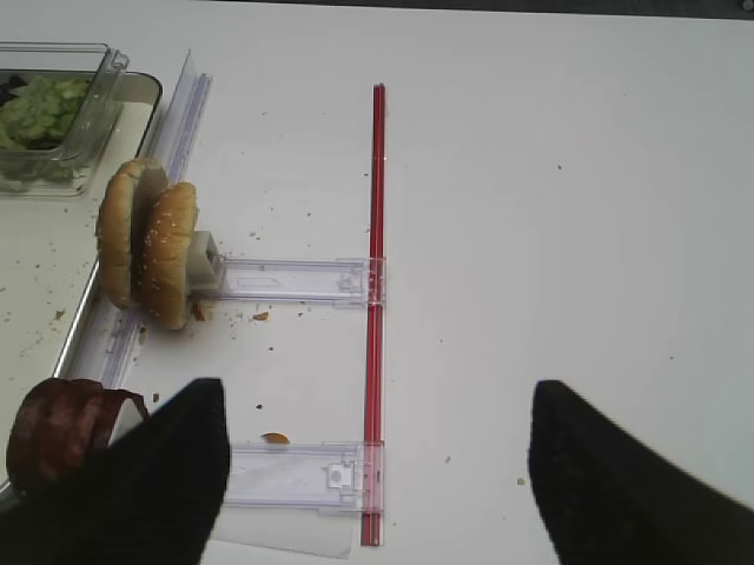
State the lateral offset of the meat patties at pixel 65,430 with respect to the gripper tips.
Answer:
14.6 cm to the left
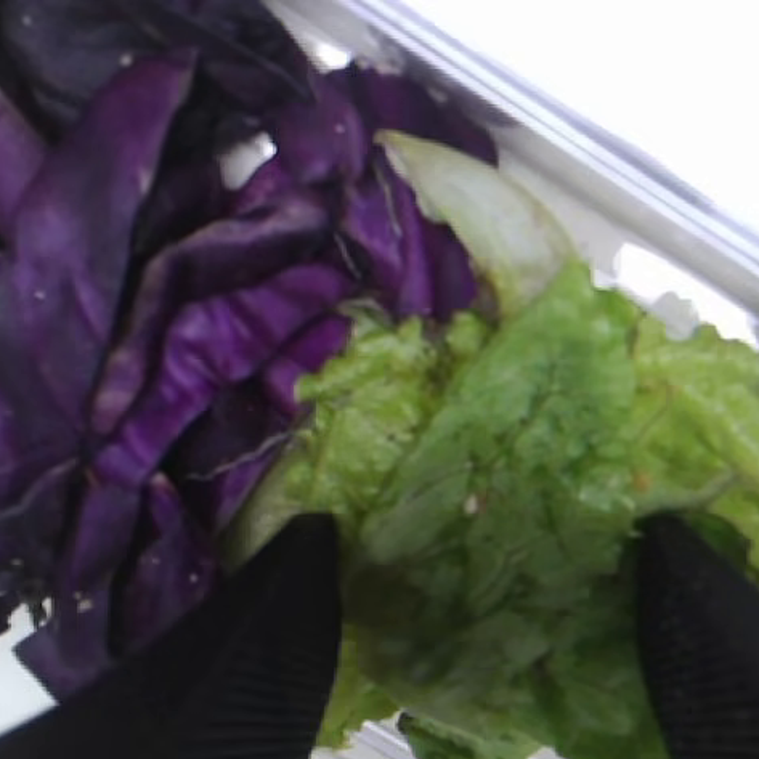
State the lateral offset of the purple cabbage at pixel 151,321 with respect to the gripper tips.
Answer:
5.3 cm to the left
